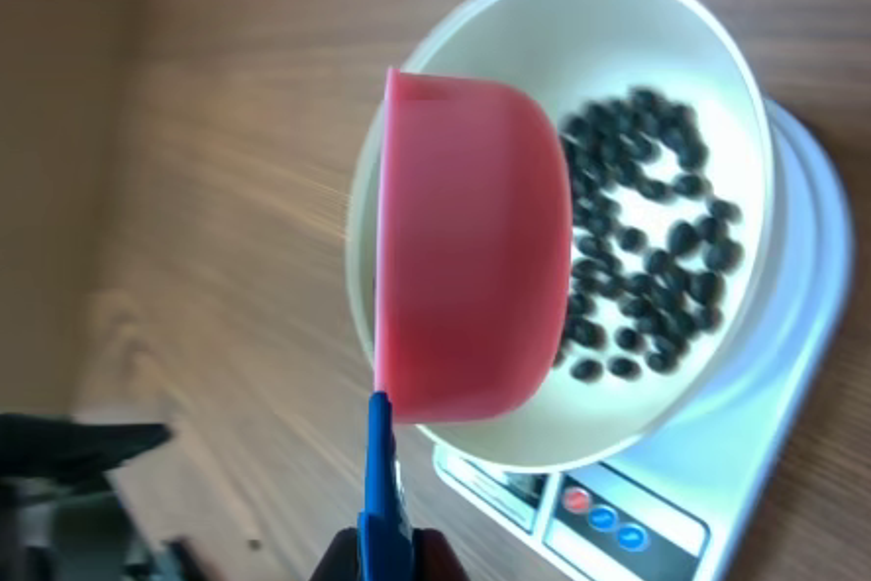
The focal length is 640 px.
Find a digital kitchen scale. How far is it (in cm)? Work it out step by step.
Location: (632, 521)
Endpoints: (547, 560), (852, 244)
Span in the image = √((852 - 547)² + (560 - 244)²) = 439 px
True span ≈ 18.2 cm
Depth = focal length · true span / span in the image = 640 · 18.2 / 439 = 26.5 cm
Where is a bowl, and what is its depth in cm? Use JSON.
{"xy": [577, 36], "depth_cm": 23.0}
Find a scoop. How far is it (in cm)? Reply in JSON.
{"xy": [475, 226], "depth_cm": 11.3}
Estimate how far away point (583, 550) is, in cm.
28.6
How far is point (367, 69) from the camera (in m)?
0.435
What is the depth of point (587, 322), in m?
0.258
